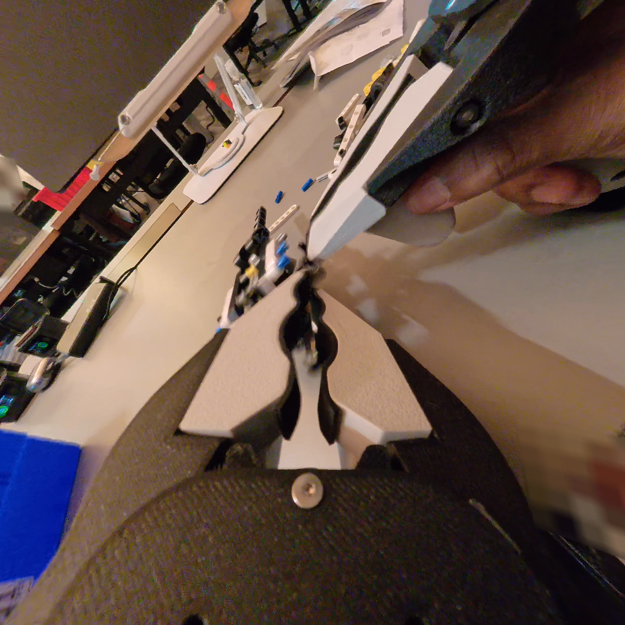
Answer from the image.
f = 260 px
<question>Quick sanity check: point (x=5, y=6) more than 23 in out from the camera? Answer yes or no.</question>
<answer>No</answer>
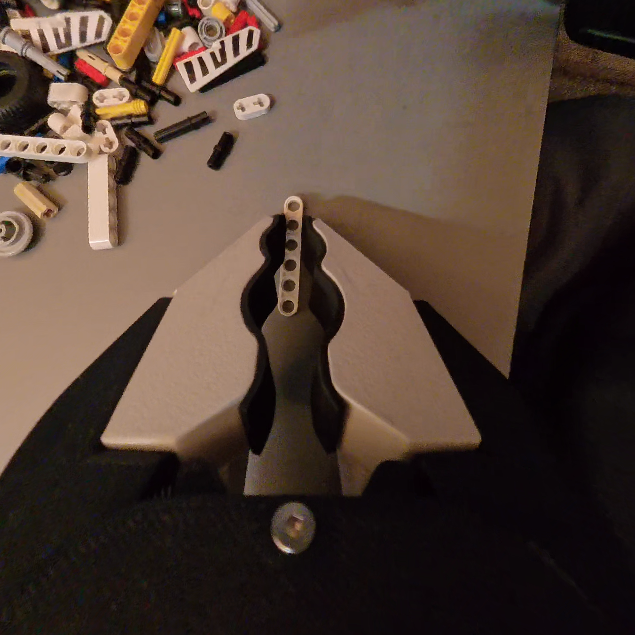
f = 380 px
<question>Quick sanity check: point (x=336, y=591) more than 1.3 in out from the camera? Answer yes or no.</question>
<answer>Yes</answer>
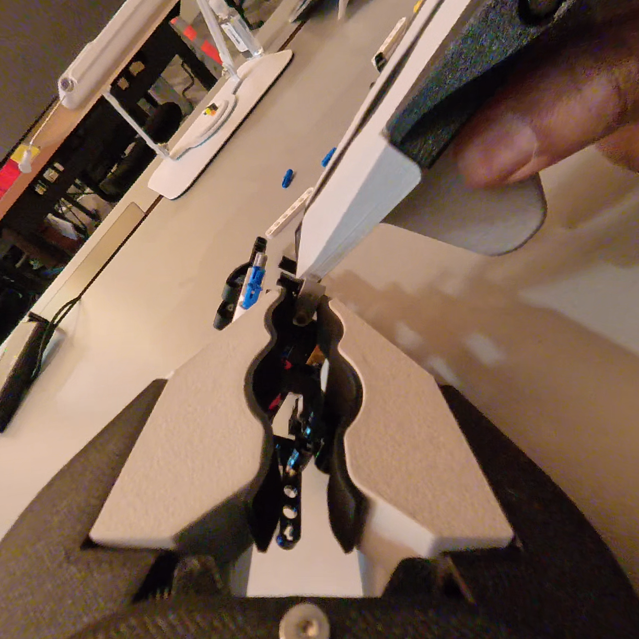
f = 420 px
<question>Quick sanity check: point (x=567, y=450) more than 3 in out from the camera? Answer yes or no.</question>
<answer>Yes</answer>
